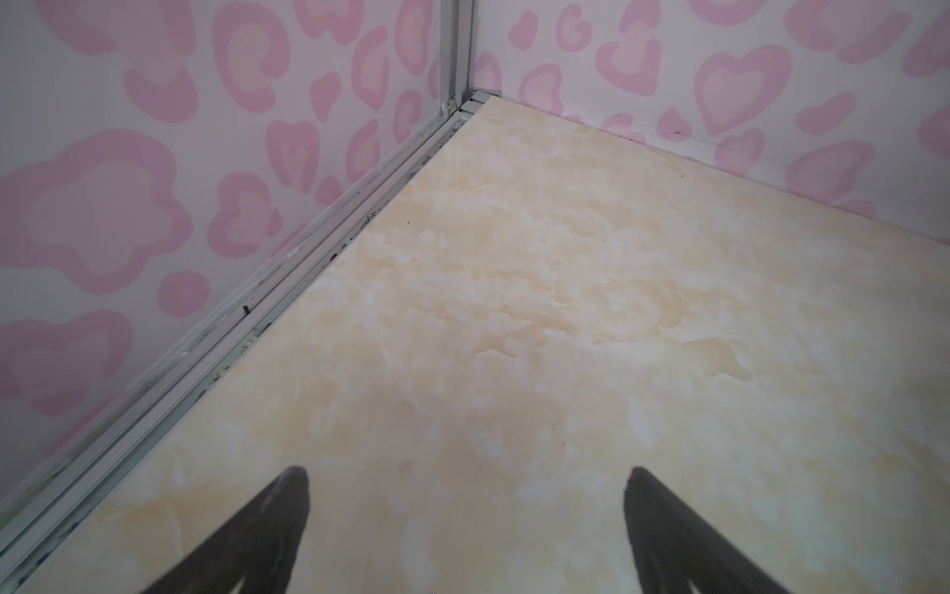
How much do the fingers need to go left or right to get in line with the metal channel near (84, 483) in cm? Just the number. Use signs: + is right. -19.7
How far is the metal channel near (84, 483) from me, looking through this camera in cm? Just the number. 17.4
